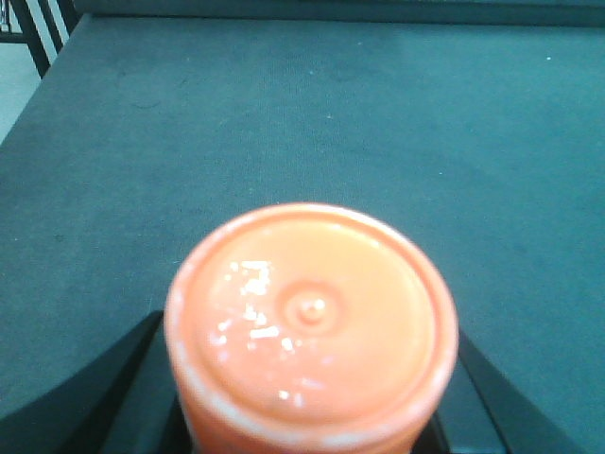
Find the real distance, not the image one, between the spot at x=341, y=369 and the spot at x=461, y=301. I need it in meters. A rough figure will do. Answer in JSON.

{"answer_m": 0.41}

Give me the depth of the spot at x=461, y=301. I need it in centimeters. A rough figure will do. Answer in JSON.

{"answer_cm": 45}

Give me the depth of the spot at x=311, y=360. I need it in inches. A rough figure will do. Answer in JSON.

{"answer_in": 3}

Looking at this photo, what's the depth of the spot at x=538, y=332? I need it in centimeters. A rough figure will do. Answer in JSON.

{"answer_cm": 43}

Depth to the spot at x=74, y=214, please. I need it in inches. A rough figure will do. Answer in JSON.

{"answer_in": 21}

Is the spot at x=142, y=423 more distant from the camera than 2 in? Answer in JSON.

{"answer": true}

